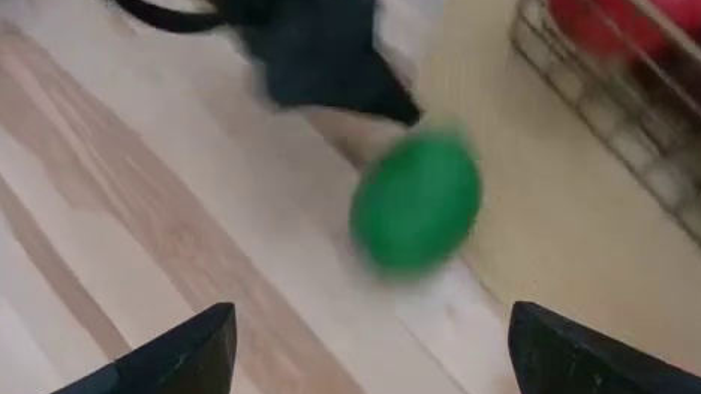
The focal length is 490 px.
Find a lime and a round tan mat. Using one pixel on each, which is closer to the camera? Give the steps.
Lime: pixel (417, 199), depth ≈ 25.0 cm
Round tan mat: pixel (548, 223), depth ≈ 29.8 cm
Depths: 25.0 < 29.8
Closer: lime
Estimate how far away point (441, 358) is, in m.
0.285
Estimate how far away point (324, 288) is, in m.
0.300
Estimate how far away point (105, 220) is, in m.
0.318
